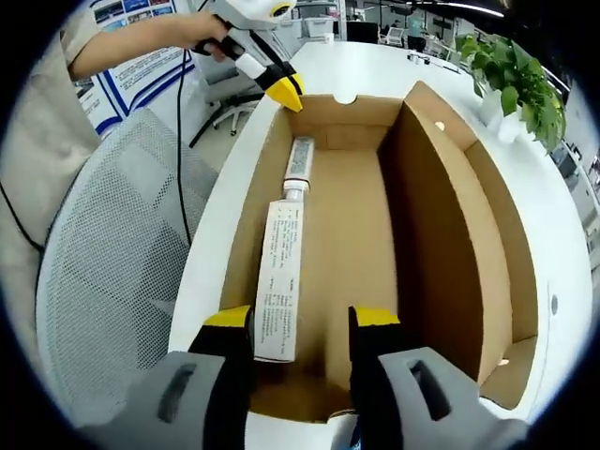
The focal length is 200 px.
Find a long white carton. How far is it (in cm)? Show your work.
Location: (277, 292)
Edges: (258, 279), (299, 282)
Apparent size = √((299 - 258)² + (282 - 279)²) = 41 px
Actual size ≈ 2.6 cm
Depth = focal length · actual size / apparent size = 200 · 2.6 / 41 = 12.7 cm
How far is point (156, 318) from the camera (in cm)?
18.3
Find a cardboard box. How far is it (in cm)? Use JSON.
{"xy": [415, 234], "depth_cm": 17.0}
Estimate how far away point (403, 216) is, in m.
0.199
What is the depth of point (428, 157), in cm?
14.9
